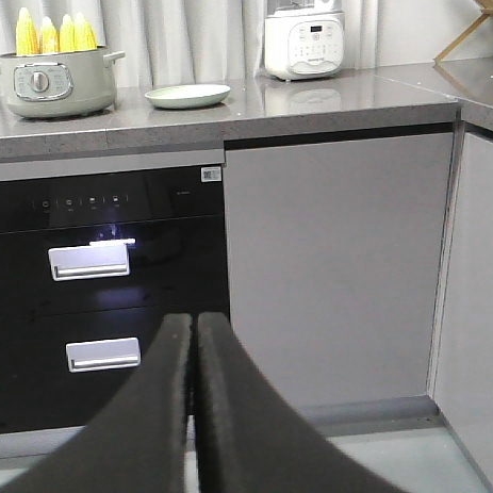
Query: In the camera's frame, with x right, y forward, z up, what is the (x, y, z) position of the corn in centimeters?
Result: (-37.0, 119.4, 41.8)
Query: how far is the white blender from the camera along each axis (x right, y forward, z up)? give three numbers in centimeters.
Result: (28.5, 136.7, 52.1)
